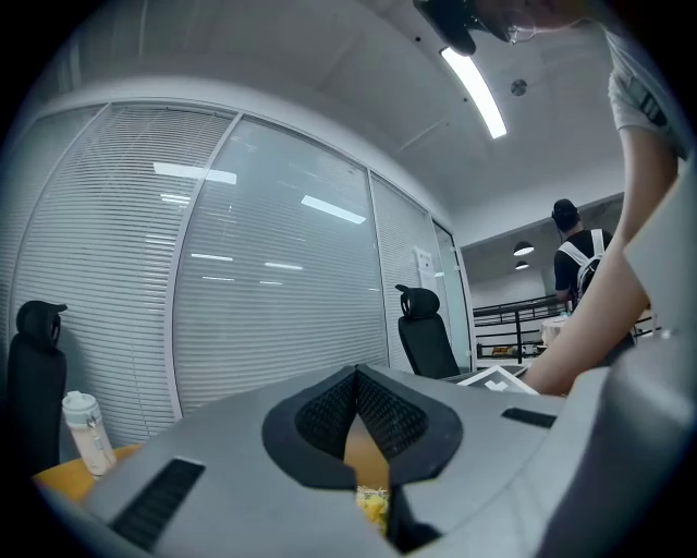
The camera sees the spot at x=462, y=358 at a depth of 189.1 centimetres.
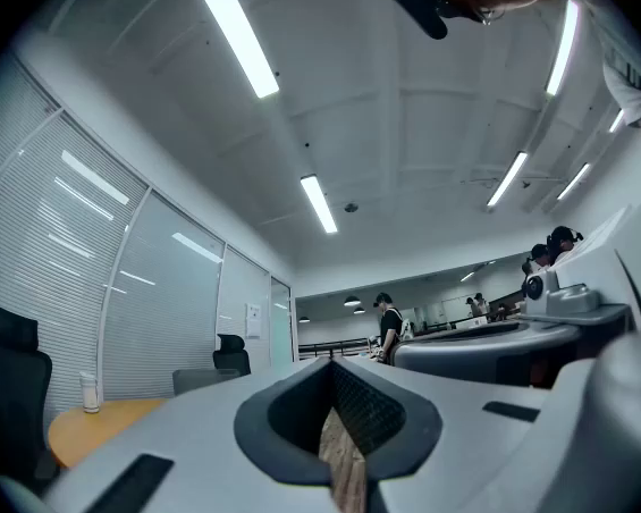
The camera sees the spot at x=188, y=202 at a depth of 156.5 centimetres.
